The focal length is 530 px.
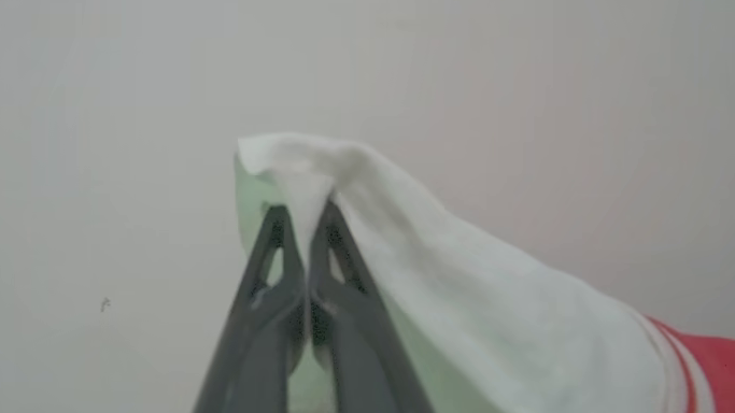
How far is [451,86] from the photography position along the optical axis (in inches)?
13.60

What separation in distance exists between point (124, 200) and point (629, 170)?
1.163 feet

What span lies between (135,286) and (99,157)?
7.9 cm

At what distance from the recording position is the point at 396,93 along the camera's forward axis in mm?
323

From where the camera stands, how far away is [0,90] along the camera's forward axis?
0.28 m

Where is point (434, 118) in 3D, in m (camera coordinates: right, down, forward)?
(0.042, -0.056, 0.340)

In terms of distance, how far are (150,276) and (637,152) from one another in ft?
1.16

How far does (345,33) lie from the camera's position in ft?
1.01

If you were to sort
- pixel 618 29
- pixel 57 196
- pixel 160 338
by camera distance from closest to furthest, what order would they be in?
pixel 57 196
pixel 160 338
pixel 618 29

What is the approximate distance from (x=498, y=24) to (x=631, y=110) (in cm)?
12.7

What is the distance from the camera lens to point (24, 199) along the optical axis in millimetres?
279

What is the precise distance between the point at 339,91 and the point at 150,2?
123mm

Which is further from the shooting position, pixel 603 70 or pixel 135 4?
pixel 603 70

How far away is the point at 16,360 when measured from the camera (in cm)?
31.9

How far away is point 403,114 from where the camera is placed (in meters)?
0.33

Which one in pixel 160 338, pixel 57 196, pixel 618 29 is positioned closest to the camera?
pixel 57 196

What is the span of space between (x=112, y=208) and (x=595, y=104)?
1.095 feet

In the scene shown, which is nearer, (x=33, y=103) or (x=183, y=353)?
(x=33, y=103)

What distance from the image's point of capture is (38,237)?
0.933 feet

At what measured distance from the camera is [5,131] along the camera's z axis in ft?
0.92

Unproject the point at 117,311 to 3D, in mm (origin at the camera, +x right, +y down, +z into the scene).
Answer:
(-149, 64, 312)

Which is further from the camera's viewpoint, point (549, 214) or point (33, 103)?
point (549, 214)

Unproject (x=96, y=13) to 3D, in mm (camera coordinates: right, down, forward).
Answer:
(-159, -112, 283)
